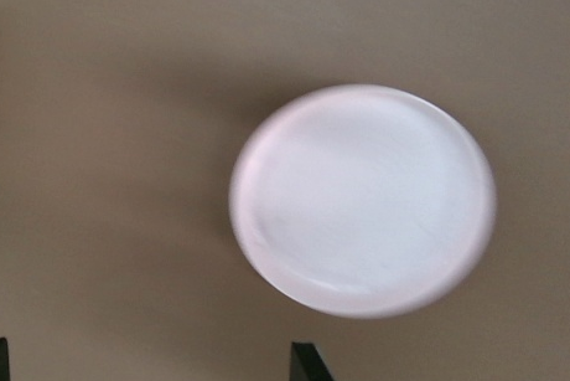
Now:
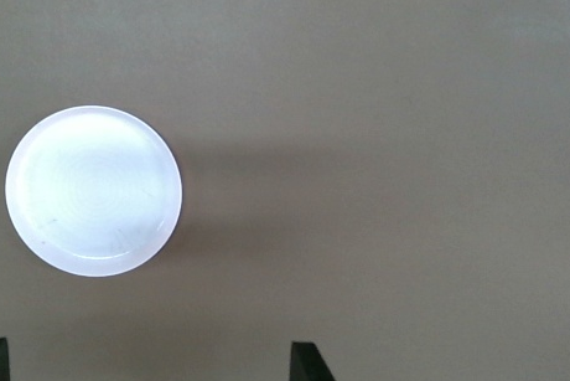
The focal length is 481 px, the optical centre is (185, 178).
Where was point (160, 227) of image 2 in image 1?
[421, 274]
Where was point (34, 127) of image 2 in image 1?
[300, 98]
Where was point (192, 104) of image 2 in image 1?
[540, 123]
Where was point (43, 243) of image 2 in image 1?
[257, 245]
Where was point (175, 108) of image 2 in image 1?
[510, 122]
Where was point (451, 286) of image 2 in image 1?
out of view
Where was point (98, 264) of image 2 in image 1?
[316, 292]
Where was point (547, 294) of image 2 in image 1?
out of view
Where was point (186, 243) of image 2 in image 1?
[446, 302]
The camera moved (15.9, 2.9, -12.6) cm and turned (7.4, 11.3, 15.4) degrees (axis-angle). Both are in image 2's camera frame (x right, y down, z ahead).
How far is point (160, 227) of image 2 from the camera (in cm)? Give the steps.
Same point in image 1: (421, 274)
Lens distortion: small
With the camera's turn undone = (421, 274) rotated by (-7.4, -11.3, -15.4) degrees = (341, 278)
Disparity in x = 341 - 160 = 181 px
Pixels from centre = 341 - 185 = 156 px
Depth = (focal length * move right - pixels from centre * move ahead) / disparity = (481 * 15.9 - 156 * (-12.6)) / 181 = (7647.9 - (-1965.6)) / 181 = 9613.5 / 181 = 53.1 cm
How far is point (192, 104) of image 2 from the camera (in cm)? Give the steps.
Same point in image 1: (540, 123)
Lens distortion: small
With the camera's turn undone = (540, 123) rotated by (-7.4, -11.3, -15.4) degrees = (392, 118)
Disparity in x = 392 - 192 = 200 px
Pixels from centre = 392 - 185 = 207 px
Depth = (focal length * move right - pixels from centre * move ahead) / disparity = (481 * 15.9 - 207 * (-12.6)) / 200 = (7647.9 - (-2608.2)) / 200 = 10256.1 / 200 = 51.3 cm
